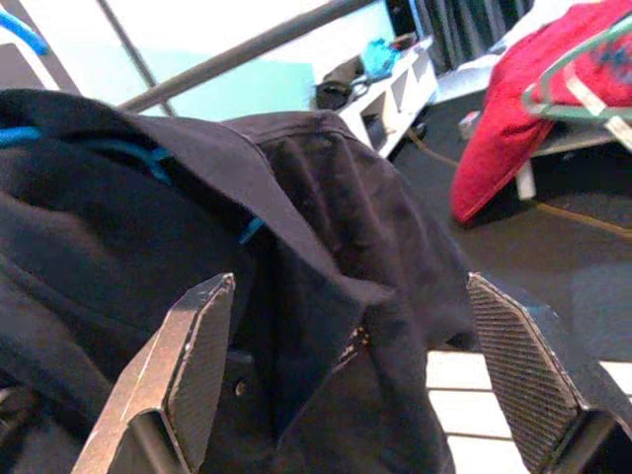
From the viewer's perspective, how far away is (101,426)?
0.066m

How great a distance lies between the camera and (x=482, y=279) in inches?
4.09

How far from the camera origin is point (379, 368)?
0.358 meters

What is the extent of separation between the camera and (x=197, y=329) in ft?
0.273

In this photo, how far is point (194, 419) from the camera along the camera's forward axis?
7.7cm

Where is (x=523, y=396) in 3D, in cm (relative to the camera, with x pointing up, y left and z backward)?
(-3.4, -4.3, -8.3)

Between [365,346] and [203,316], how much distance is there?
0.954ft

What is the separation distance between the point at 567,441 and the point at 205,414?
0.222 feet

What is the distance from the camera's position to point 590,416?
6.7 cm

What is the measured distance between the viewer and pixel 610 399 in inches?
2.67

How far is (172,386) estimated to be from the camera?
72 millimetres

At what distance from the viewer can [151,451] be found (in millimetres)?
68

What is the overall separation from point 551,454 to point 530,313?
2.7 cm

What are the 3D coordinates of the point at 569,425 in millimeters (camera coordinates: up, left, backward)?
(-34, -44, -69)

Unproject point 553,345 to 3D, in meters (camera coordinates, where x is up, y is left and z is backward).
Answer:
(-0.022, -0.046, -0.078)

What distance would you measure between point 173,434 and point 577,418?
70mm

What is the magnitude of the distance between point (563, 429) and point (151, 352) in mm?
77
